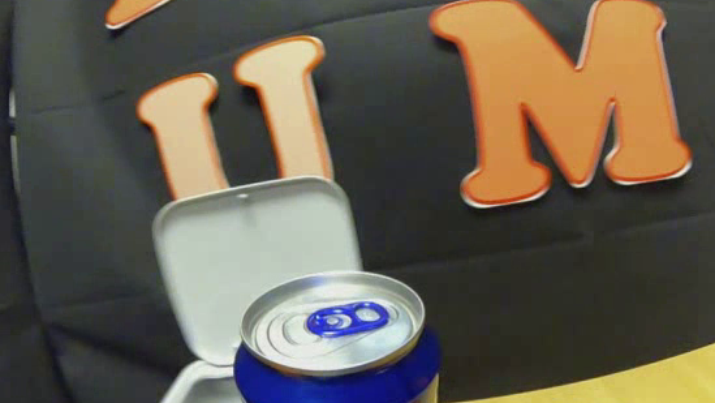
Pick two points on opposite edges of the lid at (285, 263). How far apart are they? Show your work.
Physical size ≈ 22.0 cm
Edges: (167, 291), (357, 246)
Size in pixels = sqrt((357 - 167)^2 + (291 - 246)^2) = 195 px
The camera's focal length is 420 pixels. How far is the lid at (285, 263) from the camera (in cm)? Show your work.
Depth = focal length * physical size / size in pixels = 420 * 22.0 / 195 = 47.4 cm
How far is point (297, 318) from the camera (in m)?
0.112
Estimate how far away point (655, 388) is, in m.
0.537
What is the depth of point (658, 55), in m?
0.451
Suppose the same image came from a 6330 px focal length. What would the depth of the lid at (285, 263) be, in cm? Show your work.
Depth = focal length * physical size / size in pixels = 6330 * 22.0 / 195 = 714.2 cm
